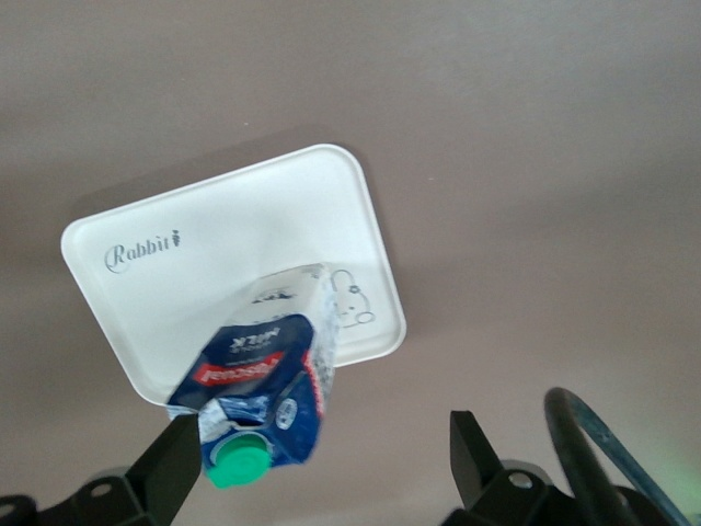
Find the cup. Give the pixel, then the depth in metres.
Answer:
no cup visible
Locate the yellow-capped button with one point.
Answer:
not in this picture
